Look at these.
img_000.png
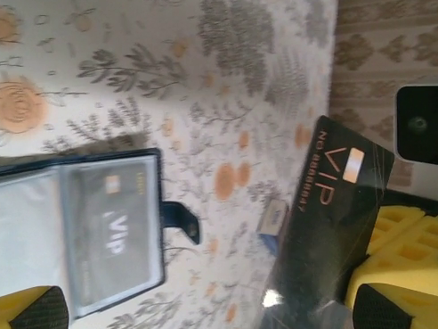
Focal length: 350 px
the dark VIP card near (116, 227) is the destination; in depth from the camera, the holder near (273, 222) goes closer
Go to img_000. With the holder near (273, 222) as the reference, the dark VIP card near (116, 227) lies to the left in the picture.
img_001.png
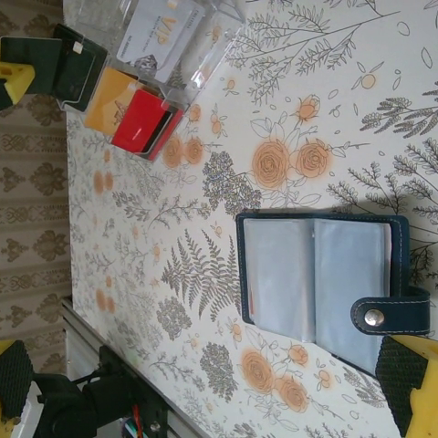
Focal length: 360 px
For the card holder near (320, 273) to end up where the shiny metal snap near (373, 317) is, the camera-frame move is 0.8 cm right, 1.4 cm down and 6.5 cm back.
